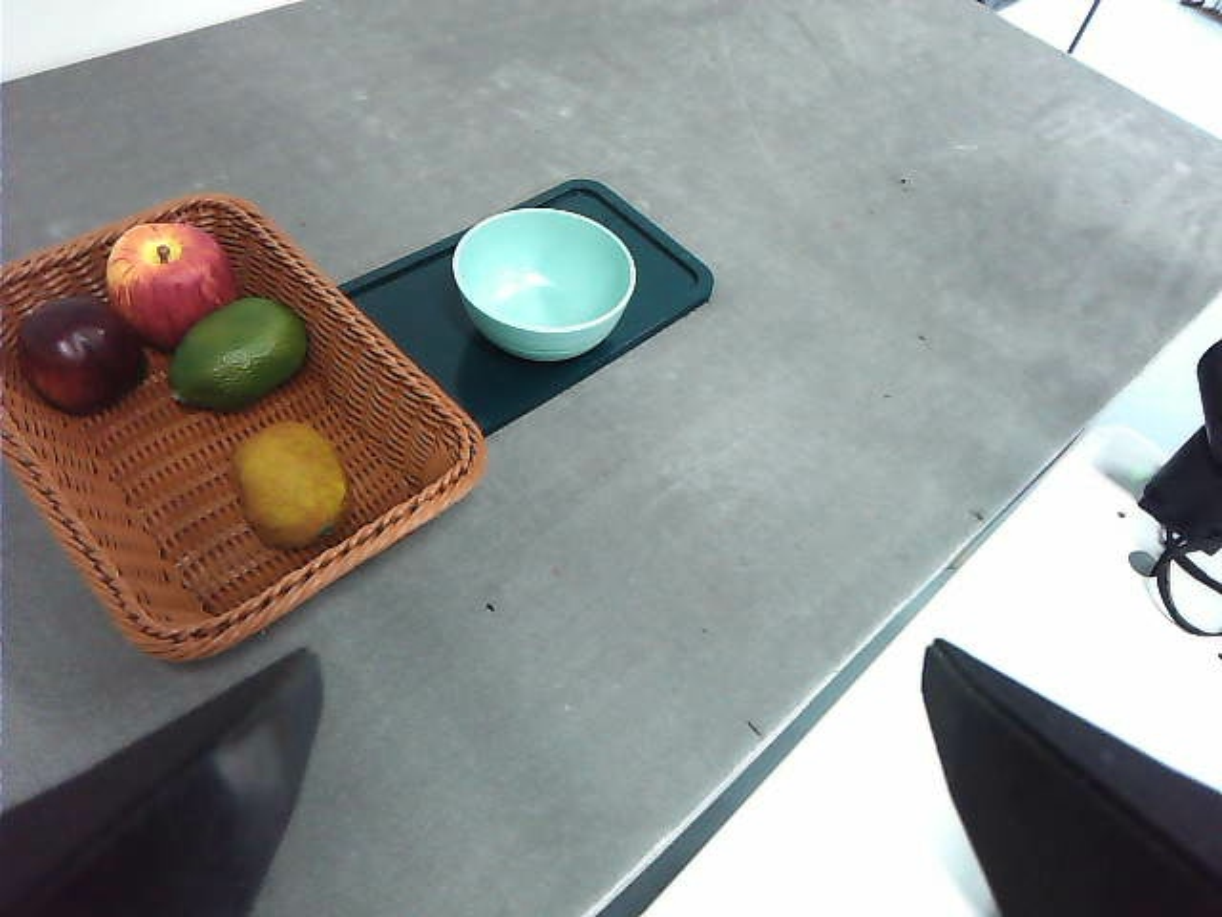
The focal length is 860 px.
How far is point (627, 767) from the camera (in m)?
0.44
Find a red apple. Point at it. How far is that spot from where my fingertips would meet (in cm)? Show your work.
Where the fingertips would meet: at (632, 668), depth ≈ 12.3 cm
Red apple: at (165, 281), depth ≈ 50.3 cm
Ahead = object depth - fingertip depth = 50.3 - 12.3 = 38.0 cm
Right of the fingertips ≈ -26.6 cm
Down from the fingertips ≈ -13.2 cm
Distance = sqrt(ahead^2 + right^2 + down^2) = sqrt(38.0^2 + (-26.6)^2 + (-13.2)^2) = 48.2 cm
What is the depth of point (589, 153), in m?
0.75
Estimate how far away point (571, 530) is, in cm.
52.3
